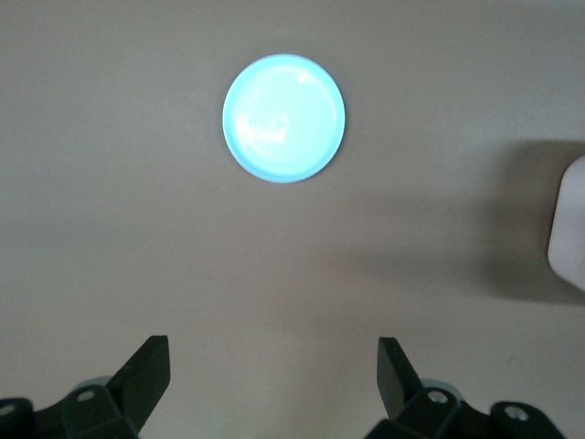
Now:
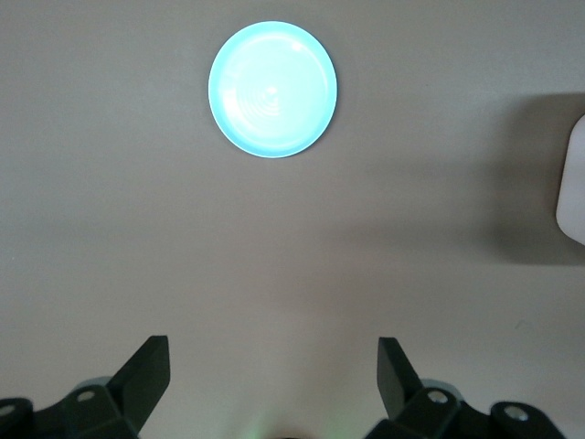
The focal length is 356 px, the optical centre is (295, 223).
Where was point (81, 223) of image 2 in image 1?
[86, 233]
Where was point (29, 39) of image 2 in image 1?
[57, 56]
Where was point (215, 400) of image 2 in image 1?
[202, 421]
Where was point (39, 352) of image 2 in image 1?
[28, 361]
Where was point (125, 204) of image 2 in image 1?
[131, 217]
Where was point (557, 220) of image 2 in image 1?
[548, 259]
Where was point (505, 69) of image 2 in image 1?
[503, 114]
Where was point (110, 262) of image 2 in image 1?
[110, 273]
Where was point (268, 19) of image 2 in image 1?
[285, 52]
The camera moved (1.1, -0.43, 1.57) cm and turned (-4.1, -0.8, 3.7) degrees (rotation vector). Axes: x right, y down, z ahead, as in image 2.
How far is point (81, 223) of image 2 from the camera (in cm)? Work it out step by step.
Match in image 1: (86, 233)
Lens distortion: small
With the camera's turn undone = (86, 233) rotated by (4.1, 0.8, -3.7) degrees = (93, 221)
Shift in x = 93 - 81 = 12 px
Pixels from centre = 93 - 295 = -202 px
Depth = (focal length × move right - pixels from centre × move ahead) / shift = (356 × 1.1 - (-202) × 1.57) / 12 = (391.6 - (-317.14)) / 12 = 708.74 / 12 = 59.1 cm
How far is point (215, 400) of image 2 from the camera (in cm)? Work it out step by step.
Match in image 1: (202, 421)
Lens distortion: small
With the camera's turn undone = (202, 421) rotated by (4.1, 0.8, -3.7) degrees = (222, 393)
Shift in x = 222 - 215 = 7 px, too small to triangulate
Depth ≈ 67.0 cm
